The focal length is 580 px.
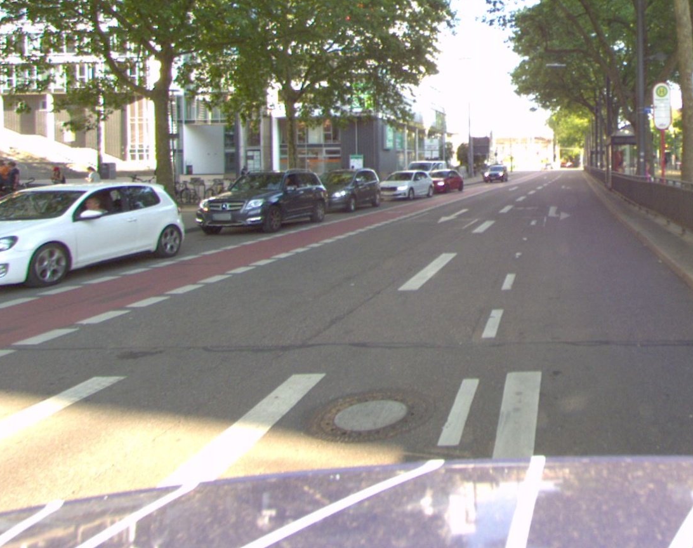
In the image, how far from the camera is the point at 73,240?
410 inches

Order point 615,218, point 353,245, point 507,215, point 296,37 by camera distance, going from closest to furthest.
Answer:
point 353,245 < point 615,218 < point 507,215 < point 296,37

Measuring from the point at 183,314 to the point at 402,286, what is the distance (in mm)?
2654

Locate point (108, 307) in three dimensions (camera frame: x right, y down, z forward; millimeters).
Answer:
(-2838, 332, 9022)

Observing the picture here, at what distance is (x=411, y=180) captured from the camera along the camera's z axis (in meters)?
29.0

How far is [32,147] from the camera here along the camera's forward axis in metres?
66.0

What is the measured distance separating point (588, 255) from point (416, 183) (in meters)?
19.8

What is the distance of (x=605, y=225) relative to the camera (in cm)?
1376

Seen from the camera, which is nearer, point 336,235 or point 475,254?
point 475,254

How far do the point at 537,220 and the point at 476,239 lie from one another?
419 centimetres

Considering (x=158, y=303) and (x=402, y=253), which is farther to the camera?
(x=402, y=253)

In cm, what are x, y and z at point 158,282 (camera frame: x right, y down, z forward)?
(-272, 5, 1064)

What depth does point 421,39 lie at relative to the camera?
3341cm

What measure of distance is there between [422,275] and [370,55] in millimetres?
23536

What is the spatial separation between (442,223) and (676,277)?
34.1 feet

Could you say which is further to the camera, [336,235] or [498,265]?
[336,235]

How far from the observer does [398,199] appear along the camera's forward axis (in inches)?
1192

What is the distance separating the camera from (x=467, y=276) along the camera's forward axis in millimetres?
8712

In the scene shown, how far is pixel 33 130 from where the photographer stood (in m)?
74.3

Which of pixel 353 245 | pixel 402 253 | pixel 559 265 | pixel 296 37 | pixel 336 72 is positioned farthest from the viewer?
pixel 336 72

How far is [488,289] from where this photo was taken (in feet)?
25.4

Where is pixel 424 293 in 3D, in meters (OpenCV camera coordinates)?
(1.03, 0.28, 7.84)

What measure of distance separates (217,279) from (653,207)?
888 centimetres
